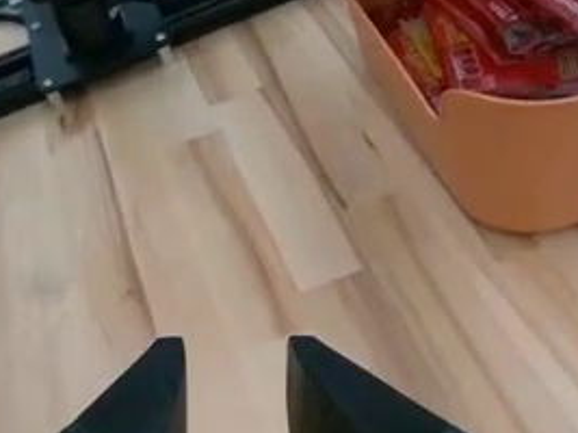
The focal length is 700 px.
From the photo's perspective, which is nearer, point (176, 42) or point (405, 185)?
point (405, 185)

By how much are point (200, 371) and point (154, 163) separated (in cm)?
19.4

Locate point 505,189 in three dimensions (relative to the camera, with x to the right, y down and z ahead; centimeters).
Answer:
(11.5, -1.4, 40.5)

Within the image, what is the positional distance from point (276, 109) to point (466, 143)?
20.3cm

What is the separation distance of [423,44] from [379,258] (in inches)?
6.22

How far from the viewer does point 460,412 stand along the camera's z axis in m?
0.37

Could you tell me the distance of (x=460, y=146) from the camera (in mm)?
397

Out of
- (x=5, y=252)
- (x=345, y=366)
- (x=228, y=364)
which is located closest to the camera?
(x=345, y=366)

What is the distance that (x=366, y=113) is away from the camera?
538 mm

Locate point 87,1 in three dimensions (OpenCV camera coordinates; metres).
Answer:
(-0.171, -0.183, 0.580)

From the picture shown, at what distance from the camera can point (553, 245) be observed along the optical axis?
43.4 centimetres

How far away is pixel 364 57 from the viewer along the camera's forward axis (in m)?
0.58

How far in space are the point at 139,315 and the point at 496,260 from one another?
0.721 ft

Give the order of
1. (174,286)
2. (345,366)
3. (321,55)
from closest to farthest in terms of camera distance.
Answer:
(345,366)
(174,286)
(321,55)

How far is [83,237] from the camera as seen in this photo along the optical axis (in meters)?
0.50

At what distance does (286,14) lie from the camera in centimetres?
64.6

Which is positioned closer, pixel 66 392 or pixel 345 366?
pixel 345 366

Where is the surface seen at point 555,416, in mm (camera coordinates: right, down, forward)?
(129, 99, 365)

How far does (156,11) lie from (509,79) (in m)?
0.34

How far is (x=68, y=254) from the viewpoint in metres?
0.49

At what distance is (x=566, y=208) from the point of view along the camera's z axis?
41.7cm

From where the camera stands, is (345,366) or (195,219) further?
(195,219)

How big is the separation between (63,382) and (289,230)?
0.579 feet
